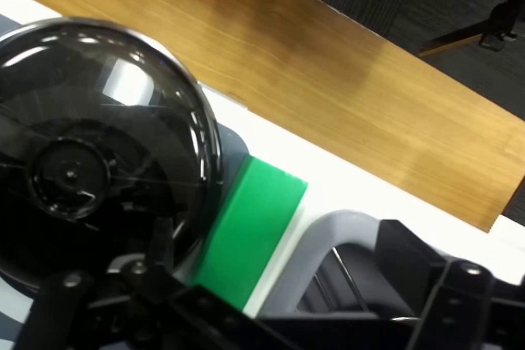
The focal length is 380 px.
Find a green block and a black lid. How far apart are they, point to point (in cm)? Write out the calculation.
Green block: pixel (251, 231), depth ≈ 16.7 cm
Black lid: pixel (78, 127), depth ≈ 15.3 cm
Difference in the image plane ≈ 8.4 cm
Depth difference = 16.7 - 15.3 = 1.4 cm
Total distance = sqrt(difference in the image plane^2 + depth difference^2) = sqrt(8.4^2 + 1.4^2) = 8.5 cm
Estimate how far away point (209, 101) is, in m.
0.166
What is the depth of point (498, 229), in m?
1.150
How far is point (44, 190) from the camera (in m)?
0.155
